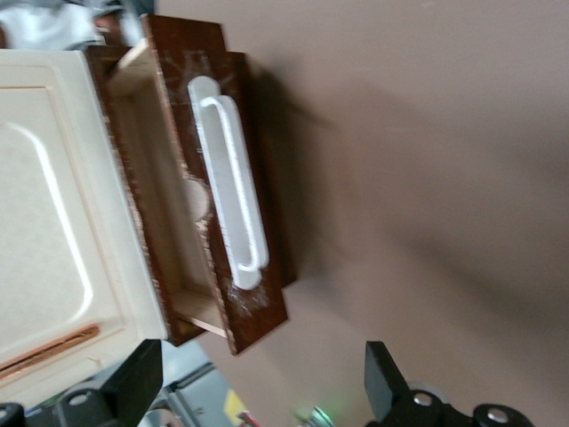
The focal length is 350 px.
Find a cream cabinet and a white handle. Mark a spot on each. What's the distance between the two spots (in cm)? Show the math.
Cream cabinet: at (53, 222), depth ≈ 34.2 cm
White handle: at (233, 191), depth ≈ 32.5 cm
Offset across the image ≈ 18.5 cm
Depth offset = 34.2 − 32.5 = 1.7 cm
Distance = √(offset across the image² + depth offset²) = √(18.5² + 1.7²) = 18.6 cm
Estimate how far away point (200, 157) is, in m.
0.312
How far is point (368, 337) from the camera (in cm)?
48.1
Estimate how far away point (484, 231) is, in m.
0.325
